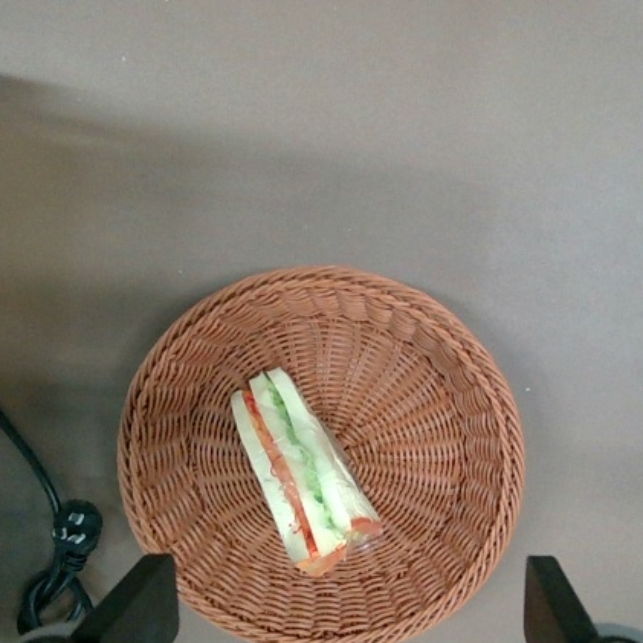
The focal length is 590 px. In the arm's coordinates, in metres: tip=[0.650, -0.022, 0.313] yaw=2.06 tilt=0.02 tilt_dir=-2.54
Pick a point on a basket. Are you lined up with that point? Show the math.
Basket: at (399, 434)
Spot straight below the gripper: (382, 387)
Offset right in the picture ≈ 0.012 m
Offset up in the picture ≈ -0.038 m
Picture right, in the arm's axes = (cos(yaw), sin(yaw)) = (cos(2.06), sin(2.06)) = (-0.470, 0.883)
Picture up, in the arm's axes = (-sin(yaw), cos(yaw)) = (-0.883, -0.470)
Move = offset right * picture right + offset up * picture up = 0.012 * (-0.470, 0.883) + (-0.038) * (-0.883, -0.470) = (0.028, 0.028) m
Target = tip + move = (0.650, -0.022) + (0.028, 0.028) = (0.678, 0.006) m
Length of the move = sqrt(0.028^2 + 0.028^2) = 0.040 m
Lined up (within 0.02 m)? 0.040 >= 0.02, so no
